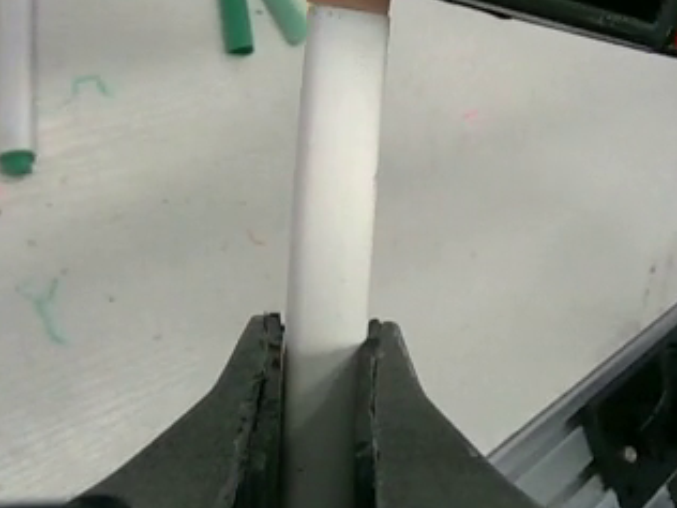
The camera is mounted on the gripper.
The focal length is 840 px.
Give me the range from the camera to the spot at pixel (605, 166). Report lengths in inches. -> Maybe 22.0 inches.
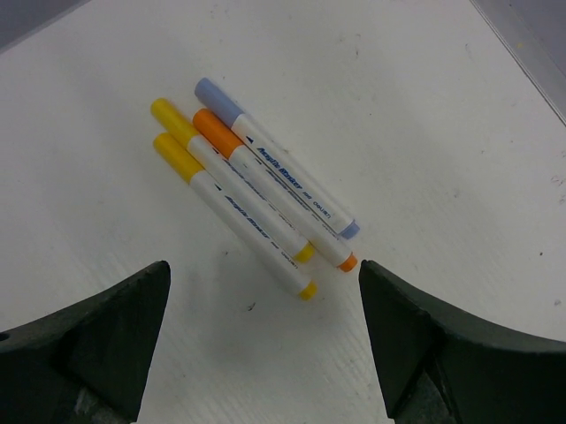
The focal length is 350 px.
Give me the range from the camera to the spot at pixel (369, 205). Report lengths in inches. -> Maybe 7.9 inches.
